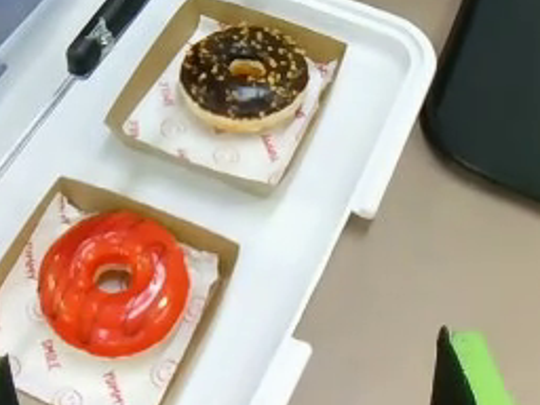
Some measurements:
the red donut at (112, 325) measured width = 0.088 m
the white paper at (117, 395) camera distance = 0.437 m
